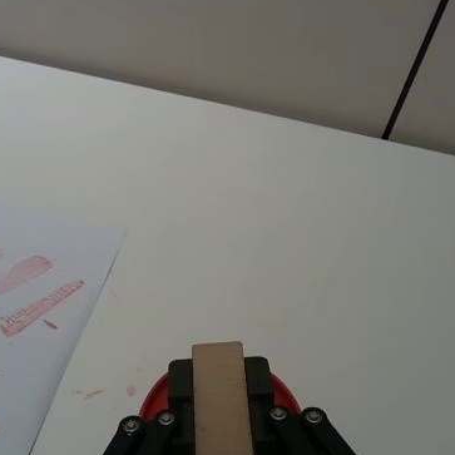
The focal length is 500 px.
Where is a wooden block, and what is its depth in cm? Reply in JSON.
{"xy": [224, 446], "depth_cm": 14.0}
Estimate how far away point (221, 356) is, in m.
0.162
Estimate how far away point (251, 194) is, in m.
0.286
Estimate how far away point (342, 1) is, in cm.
28.3
